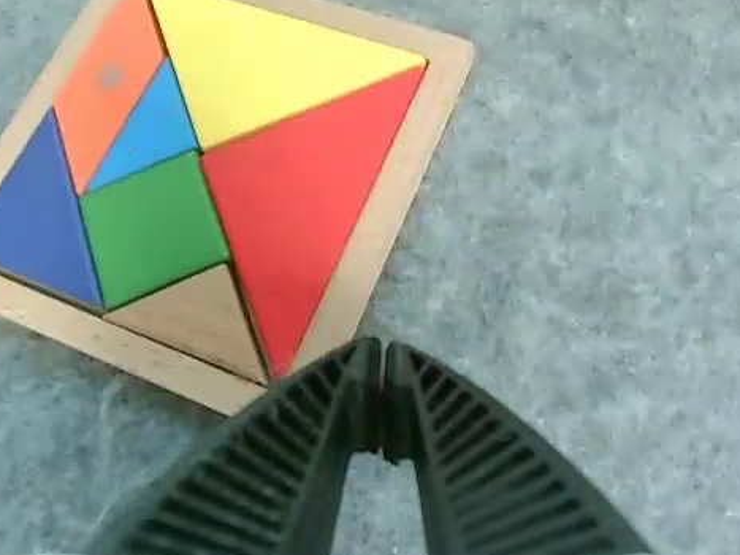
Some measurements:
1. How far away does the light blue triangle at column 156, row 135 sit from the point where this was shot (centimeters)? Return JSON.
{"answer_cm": 20.5}
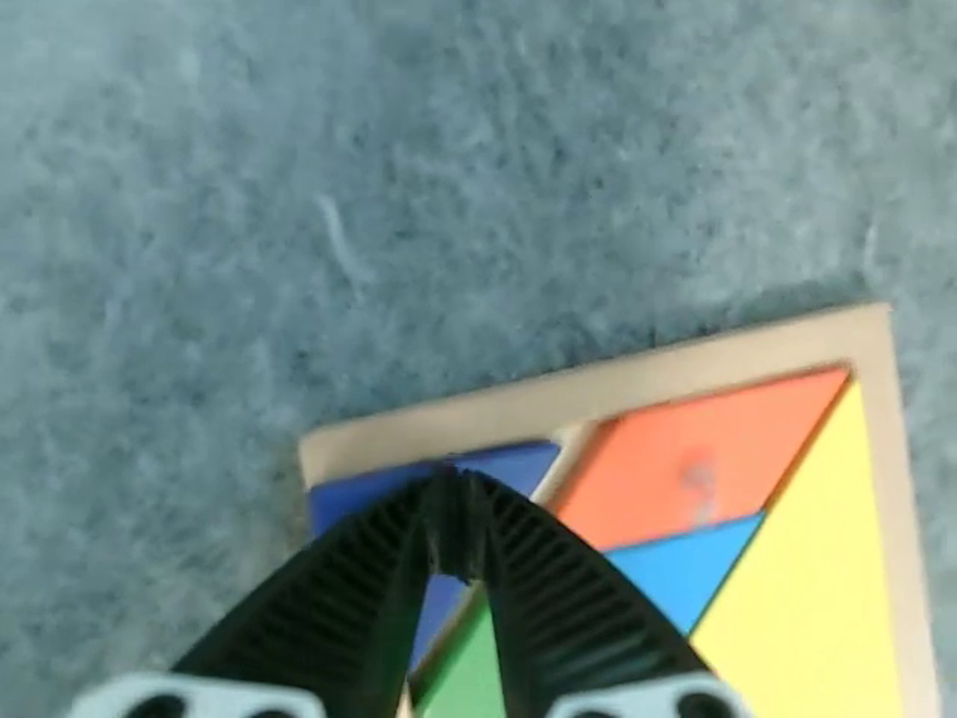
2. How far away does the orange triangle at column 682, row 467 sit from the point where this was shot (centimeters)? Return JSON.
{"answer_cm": 13.4}
